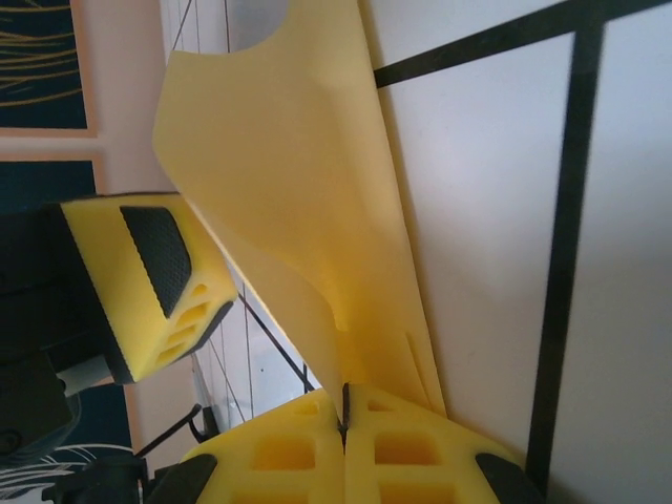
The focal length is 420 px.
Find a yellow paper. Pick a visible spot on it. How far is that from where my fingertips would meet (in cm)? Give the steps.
Where the fingertips would meet: at (344, 409), depth ≈ 9.3 cm
Yellow paper: at (271, 141), depth ≈ 9.3 cm
Forward = object depth − fingertip depth = 9.3 − 9.3 = 0.0 cm
Right of the fingertips ≈ -1.6 cm
Down from the fingertips ≈ -6.0 cm
Distance = √(forward² + right² + down²) = √(0.0² + (-1.6)² + (-6.0)²) = 6.2 cm
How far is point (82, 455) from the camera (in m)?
0.648
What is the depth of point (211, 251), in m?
0.095
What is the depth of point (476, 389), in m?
0.073
